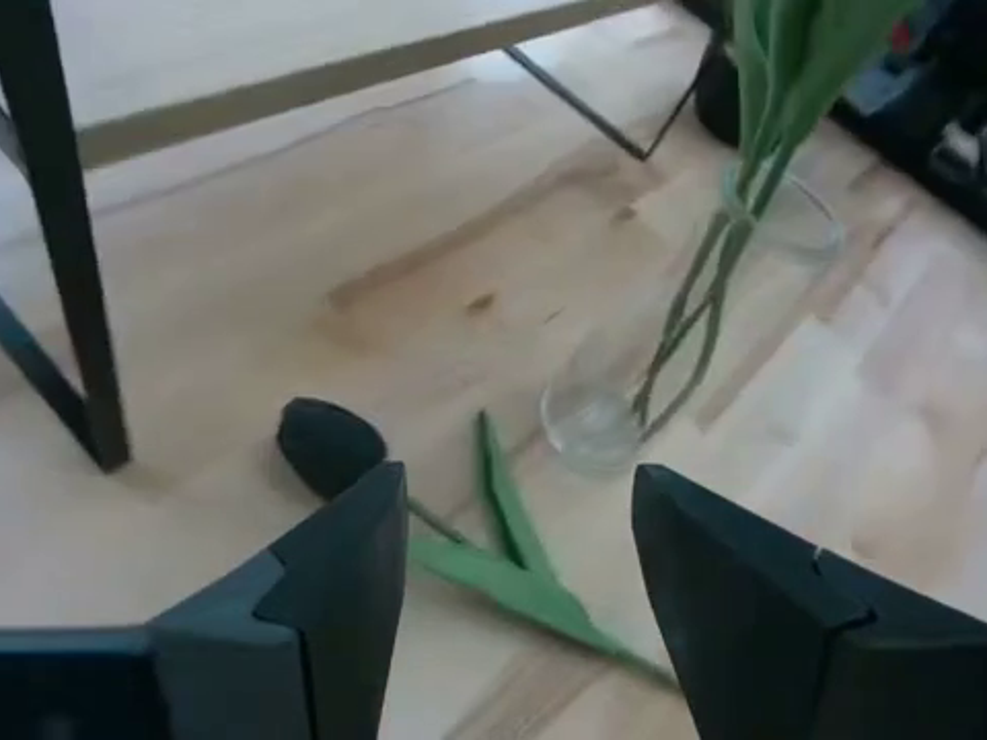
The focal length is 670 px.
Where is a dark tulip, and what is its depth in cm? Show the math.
Position in the image: (330, 442)
Edges: (293, 465), (356, 416)
Size in the image = √((356 - 293)² + (465 - 416)²) = 80 px
Physical size ≈ 3.2 cm
Distance from the camera = focal length · physical size / size in the image = 670 · 3.2 / 80 = 26.8 cm
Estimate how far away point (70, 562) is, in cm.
22.6
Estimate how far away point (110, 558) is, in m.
0.231
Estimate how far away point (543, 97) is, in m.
0.509
